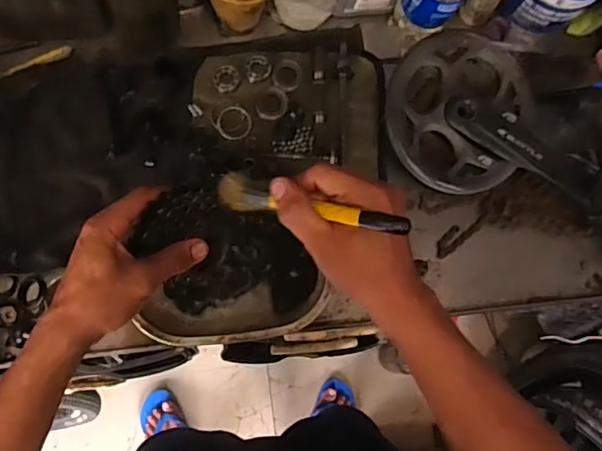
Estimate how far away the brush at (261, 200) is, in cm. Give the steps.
Edge pixels: (216, 185), (406, 235)
Real size across the line of sight ≈ 14.8 cm
Apparent size = sqrt((406 - 216)^2 + (235 - 185)^2) = 196 px
Focal length ≈ 560 px
Depth = focal length * real size / apparent size = 560 * 14.8 / 196 = 42.3 cm
